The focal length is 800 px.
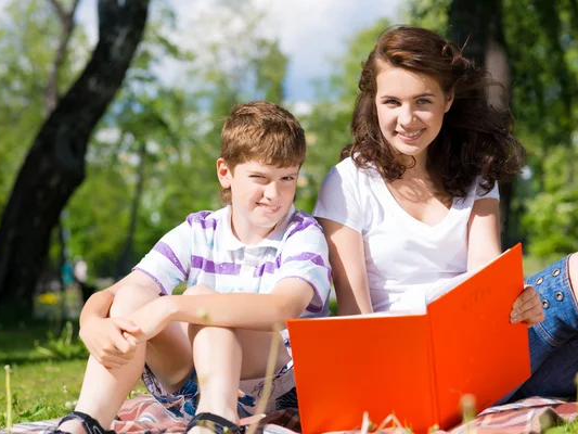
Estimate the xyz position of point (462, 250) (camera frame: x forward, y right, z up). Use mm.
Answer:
(2991, 648, -123)

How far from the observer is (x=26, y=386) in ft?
13.9

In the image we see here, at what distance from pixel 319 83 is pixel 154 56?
1149 cm

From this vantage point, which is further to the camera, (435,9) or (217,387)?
(435,9)

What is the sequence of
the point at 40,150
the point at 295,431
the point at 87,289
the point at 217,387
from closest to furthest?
1. the point at 217,387
2. the point at 295,431
3. the point at 40,150
4. the point at 87,289

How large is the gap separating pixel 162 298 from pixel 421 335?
75cm

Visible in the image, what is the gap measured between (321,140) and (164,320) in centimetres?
2592

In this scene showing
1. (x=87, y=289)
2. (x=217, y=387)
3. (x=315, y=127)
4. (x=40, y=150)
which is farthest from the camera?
(x=315, y=127)

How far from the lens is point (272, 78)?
27.7m

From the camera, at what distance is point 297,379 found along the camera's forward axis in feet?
7.60

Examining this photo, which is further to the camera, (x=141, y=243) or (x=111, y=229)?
(x=141, y=243)

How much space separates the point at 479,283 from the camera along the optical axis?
2.28 metres

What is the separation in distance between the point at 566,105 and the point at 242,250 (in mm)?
7427

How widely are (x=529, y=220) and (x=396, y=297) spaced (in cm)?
2304

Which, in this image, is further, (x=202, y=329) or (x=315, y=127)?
(x=315, y=127)

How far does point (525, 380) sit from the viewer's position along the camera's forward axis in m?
2.75

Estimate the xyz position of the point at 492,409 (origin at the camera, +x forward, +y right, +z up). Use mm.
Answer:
(2594, 660, -623)

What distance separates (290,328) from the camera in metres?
2.19

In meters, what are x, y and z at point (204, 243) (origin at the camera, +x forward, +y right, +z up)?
(2.78, -0.29, -0.09)

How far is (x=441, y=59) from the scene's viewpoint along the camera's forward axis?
2.88m

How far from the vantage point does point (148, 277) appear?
2.71m

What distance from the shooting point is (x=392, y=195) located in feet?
9.83

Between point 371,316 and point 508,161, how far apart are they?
47.9 inches
